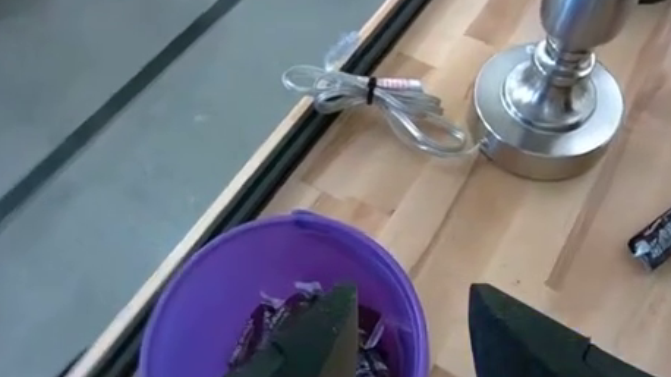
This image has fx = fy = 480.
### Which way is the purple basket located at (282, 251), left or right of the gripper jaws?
left

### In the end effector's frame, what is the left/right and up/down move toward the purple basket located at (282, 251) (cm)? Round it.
7 cm left, then 6 cm down

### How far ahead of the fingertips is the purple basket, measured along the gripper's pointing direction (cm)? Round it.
17 cm

